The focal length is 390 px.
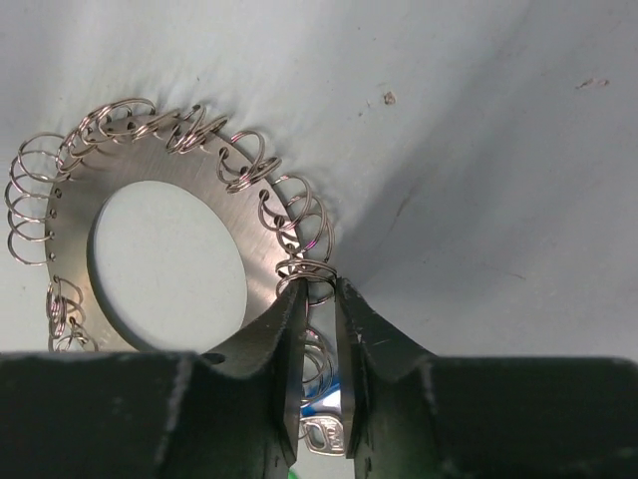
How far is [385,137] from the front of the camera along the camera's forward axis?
0.137 meters

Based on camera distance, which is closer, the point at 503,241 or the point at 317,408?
the point at 503,241

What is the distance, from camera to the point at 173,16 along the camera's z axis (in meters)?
0.150

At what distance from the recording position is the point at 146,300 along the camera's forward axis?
0.189 metres

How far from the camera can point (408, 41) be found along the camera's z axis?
0.419 feet

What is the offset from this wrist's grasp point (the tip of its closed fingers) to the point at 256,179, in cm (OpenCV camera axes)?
(-2.5, -4.2, 0.6)

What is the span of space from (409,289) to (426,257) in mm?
14

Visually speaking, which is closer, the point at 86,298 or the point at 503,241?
the point at 503,241

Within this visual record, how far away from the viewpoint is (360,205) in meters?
0.146

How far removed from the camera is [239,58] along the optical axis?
5.75 inches

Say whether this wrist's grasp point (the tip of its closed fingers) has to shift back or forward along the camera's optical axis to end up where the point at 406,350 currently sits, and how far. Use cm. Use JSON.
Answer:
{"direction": "back", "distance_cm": 7.0}

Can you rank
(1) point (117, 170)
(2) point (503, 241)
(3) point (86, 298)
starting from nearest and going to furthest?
(2) point (503, 241)
(1) point (117, 170)
(3) point (86, 298)

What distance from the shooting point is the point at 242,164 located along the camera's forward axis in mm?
156

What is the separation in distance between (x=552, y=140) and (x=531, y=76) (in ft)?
0.068

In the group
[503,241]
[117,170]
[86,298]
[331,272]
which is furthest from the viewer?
[86,298]

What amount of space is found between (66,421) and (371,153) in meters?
0.124

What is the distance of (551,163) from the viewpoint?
12.4 cm

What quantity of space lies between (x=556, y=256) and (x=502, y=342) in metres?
0.036

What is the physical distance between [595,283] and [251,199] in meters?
0.127

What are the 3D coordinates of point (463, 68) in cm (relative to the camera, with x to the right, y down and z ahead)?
(4.5, -5.6, 12.5)

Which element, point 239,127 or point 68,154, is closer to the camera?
point 239,127

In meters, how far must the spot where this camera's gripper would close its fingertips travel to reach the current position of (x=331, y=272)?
0.008

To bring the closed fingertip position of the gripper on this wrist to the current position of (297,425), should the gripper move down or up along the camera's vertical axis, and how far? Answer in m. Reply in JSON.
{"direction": "down", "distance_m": 0.036}

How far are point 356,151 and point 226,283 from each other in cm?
8.1

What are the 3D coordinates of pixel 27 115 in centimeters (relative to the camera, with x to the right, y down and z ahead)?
(-14.1, -6.0, 18.4)

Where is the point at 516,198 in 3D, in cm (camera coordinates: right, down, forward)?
(6.4, -1.5, 12.9)

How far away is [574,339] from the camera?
0.439 ft
